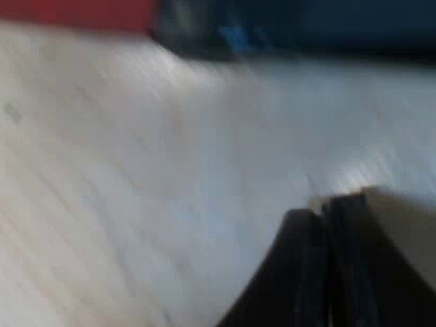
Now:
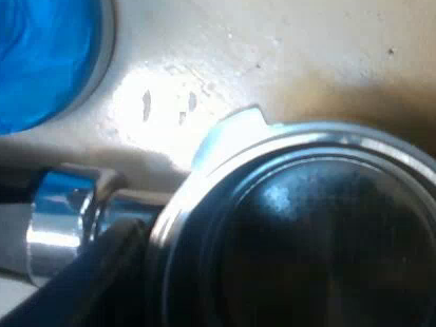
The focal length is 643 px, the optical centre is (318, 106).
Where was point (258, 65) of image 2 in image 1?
out of view
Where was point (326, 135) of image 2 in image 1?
out of view
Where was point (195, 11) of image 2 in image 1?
out of view
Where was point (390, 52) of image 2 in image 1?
out of view
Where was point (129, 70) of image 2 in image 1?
out of view
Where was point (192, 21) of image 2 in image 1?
out of view
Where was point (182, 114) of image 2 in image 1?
out of view
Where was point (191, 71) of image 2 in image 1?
out of view
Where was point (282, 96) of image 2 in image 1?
out of view
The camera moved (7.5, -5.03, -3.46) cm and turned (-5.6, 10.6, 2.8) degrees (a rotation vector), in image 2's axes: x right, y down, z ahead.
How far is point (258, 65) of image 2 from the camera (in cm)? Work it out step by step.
In image 1: out of view, so can't triangulate
Estimated depth ≈ 14.4 cm
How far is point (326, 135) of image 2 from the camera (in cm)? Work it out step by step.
In image 1: out of view, so can't triangulate
Estimated depth ≈ 10.6 cm
